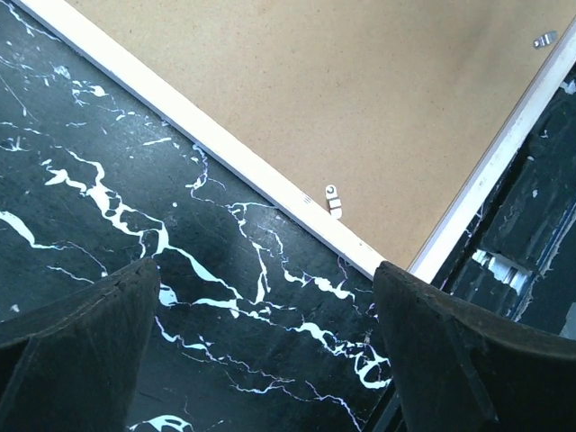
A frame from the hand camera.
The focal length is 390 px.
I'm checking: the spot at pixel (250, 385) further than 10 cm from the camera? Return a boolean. True
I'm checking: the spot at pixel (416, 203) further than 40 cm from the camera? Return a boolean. False
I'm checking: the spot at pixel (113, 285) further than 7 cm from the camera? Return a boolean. True
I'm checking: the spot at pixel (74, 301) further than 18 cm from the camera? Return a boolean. False
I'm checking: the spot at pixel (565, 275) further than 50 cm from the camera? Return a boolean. False
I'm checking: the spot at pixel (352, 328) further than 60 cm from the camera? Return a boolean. False
